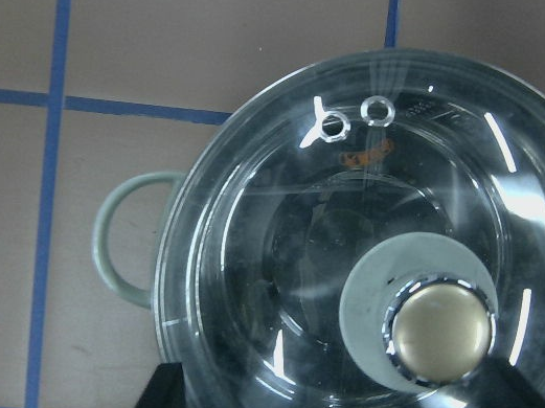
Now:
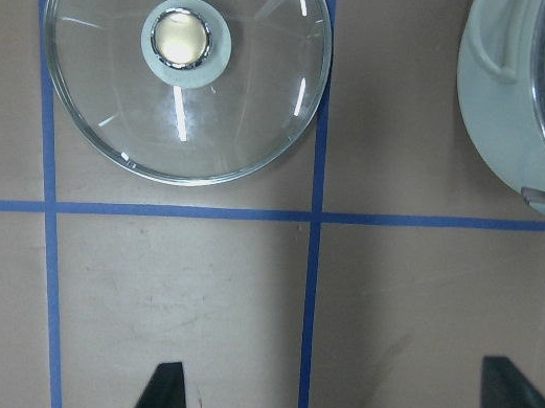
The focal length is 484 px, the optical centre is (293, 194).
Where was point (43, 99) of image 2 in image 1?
out of view
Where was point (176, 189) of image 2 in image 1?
out of view
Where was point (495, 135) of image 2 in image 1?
hidden
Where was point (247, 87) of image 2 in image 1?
out of view
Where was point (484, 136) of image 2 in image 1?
hidden
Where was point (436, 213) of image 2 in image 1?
out of view
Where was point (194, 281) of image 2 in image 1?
out of view
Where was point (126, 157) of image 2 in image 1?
out of view
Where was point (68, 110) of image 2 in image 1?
out of view
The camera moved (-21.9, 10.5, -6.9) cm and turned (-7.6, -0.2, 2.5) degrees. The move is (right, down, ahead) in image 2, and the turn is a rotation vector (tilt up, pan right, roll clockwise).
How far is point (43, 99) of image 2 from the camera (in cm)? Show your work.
In image 1: out of view, so can't triangulate
Depth by eye ~ 41.9 cm
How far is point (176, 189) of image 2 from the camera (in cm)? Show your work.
In image 1: out of view, so can't triangulate
Depth by eye ~ 44.1 cm
